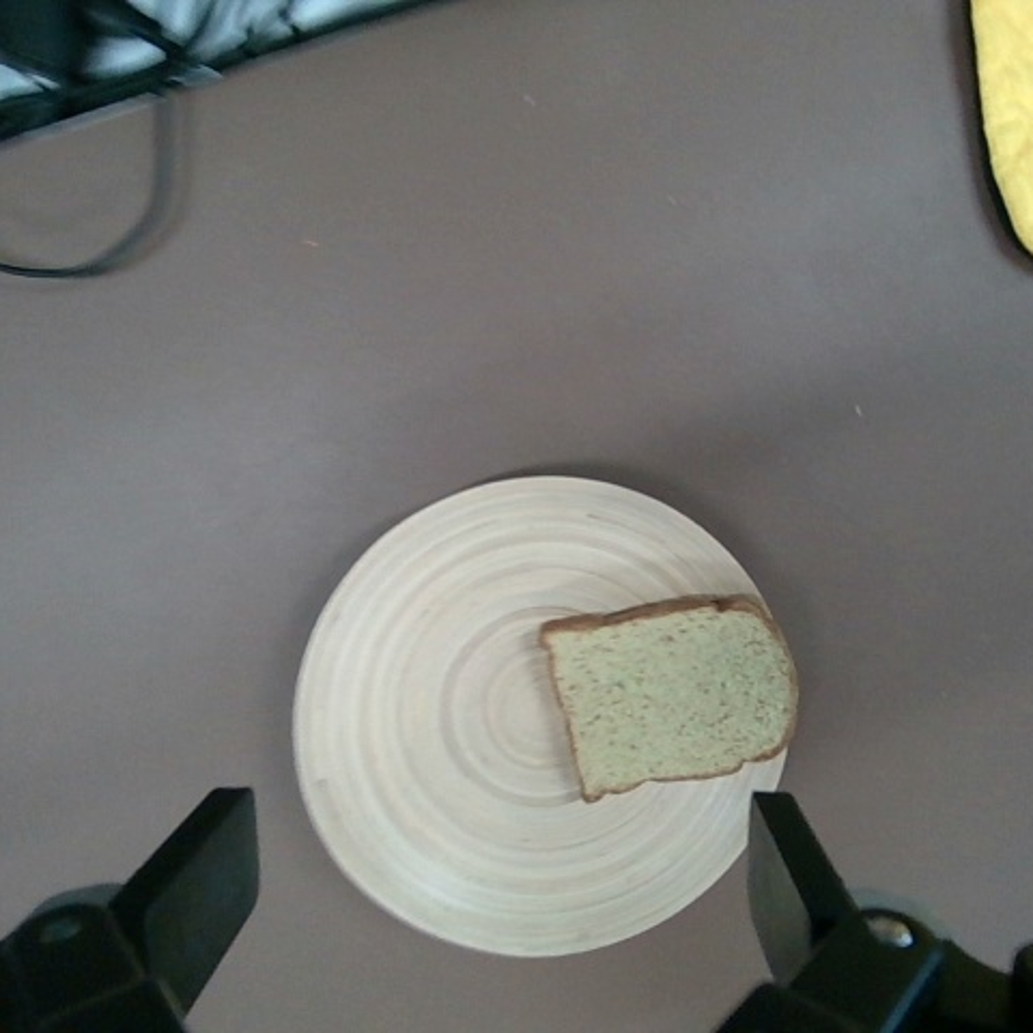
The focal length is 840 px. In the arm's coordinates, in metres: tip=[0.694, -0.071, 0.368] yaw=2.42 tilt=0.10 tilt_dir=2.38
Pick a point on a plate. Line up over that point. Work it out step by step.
Plate: pixel (446, 805)
Where the gripper would land: (483, 576)
Offset right in the image ≈ -0.027 m
Offset up in the image ≈ -0.149 m
Image right, in the arm's axes = (cos(yaw), sin(yaw)) = (cos(2.42), sin(2.42)) = (-0.751, 0.661)
Image up, in the arm's axes = (-sin(yaw), cos(yaw)) = (-0.661, -0.751)
Move = offset right * image right + offset up * image up = -0.027 * (-0.751, 0.661) + (-0.149) * (-0.661, -0.751) = (0.119, 0.094) m
New position = tip + move = (0.694, -0.071) + (0.119, 0.094) = (0.813, 0.023) m
Distance to move = sqrt(0.119^2 + 0.094^2) = 0.152 m
Lined up already (within 0.02 m)? 0.152 >= 0.02, so no
